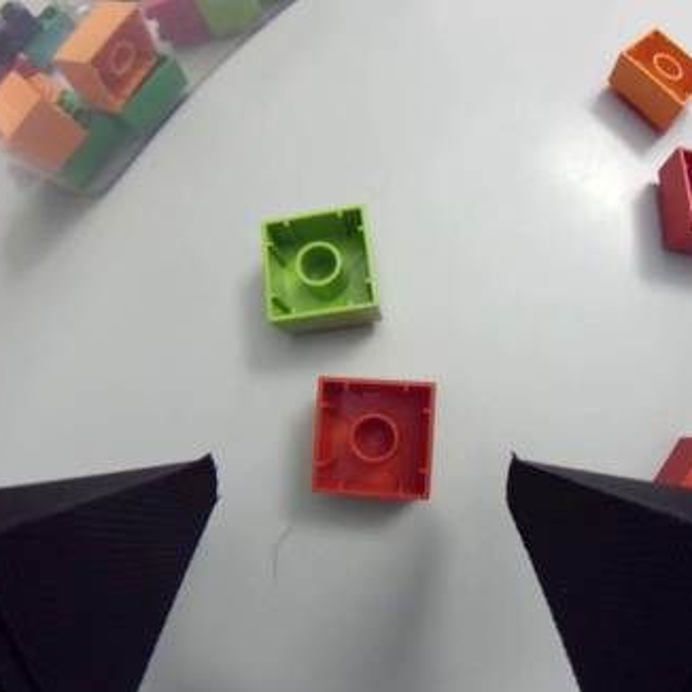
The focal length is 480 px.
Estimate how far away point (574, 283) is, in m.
0.15
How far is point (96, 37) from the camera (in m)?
0.12
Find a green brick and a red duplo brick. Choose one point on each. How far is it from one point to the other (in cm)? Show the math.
Green brick: at (317, 245), depth ≈ 13.6 cm
Red duplo brick: at (372, 412), depth ≈ 13.7 cm
Gap in the image plane ≈ 5.1 cm
Depth gap = 13.7 - 13.6 = 0.1 cm
Total distance = √(gap in the image plane² + depth gap²) = √(5.1² + 0.1²) = 5.1 cm
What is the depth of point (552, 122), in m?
0.16
